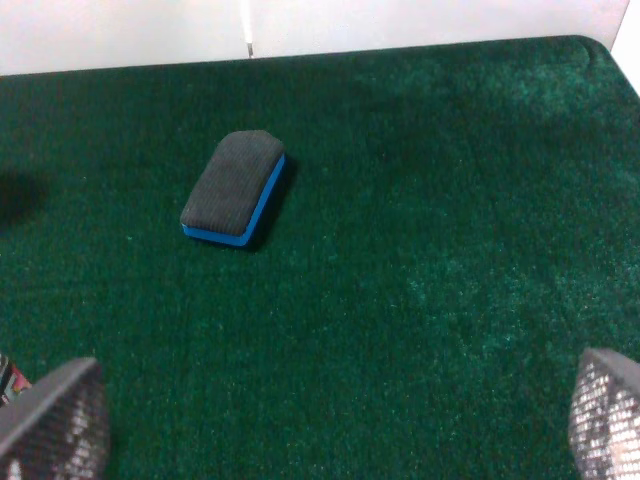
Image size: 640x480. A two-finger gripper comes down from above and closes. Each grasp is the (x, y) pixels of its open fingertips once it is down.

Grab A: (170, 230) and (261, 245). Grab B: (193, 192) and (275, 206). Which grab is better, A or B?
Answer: B

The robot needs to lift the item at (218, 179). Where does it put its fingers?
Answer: [[184, 193], [288, 194]]

